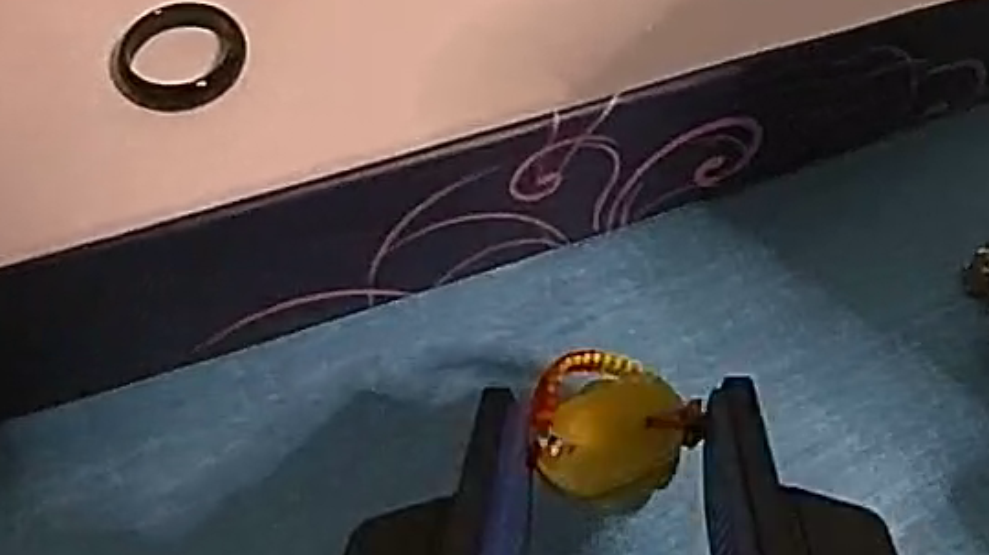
* **the small yellow charm located at 614,425 distance from viewpoint:** 12.4 cm.
* **the small yellow charm located at 614,425 grasp width:** 1.9 cm.
